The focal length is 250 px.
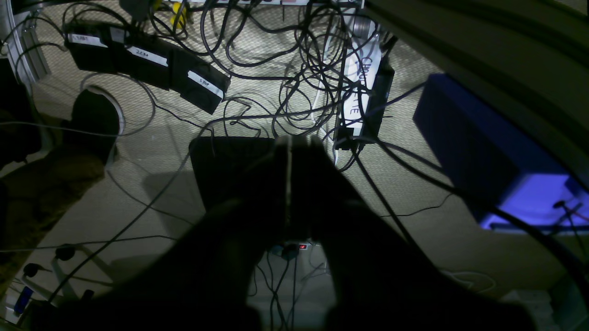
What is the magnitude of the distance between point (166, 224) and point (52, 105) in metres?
0.531

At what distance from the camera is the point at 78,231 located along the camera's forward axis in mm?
1067

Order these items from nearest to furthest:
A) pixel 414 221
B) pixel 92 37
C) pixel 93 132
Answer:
1. pixel 92 37
2. pixel 93 132
3. pixel 414 221

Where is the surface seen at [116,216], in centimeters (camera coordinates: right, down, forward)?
(-73.1, 19.5, 99.0)

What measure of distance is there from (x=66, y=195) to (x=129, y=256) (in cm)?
63.2

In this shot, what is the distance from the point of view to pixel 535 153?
3.91 inches

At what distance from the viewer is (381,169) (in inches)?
33.68

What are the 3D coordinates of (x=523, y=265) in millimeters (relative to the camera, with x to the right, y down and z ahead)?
(1007, 437, 1108)

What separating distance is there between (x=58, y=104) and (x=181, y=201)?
1.481 feet

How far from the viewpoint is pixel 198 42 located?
0.591m

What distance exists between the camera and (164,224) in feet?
3.262

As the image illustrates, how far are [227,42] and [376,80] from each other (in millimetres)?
367

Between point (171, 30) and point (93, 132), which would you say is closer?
point (171, 30)

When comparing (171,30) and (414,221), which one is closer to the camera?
(171,30)

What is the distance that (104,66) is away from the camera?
2.017ft

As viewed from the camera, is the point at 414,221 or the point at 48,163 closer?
the point at 48,163

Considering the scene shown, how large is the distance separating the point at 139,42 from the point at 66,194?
1.447 feet

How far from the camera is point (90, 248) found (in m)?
1.143

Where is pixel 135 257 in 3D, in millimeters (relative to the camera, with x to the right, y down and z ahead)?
(-765, 419, 1159)

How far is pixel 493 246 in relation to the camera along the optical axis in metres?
1.050

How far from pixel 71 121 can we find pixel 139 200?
1.105 ft

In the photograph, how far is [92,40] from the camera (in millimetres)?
574

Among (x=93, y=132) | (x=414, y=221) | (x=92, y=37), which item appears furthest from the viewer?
(x=414, y=221)
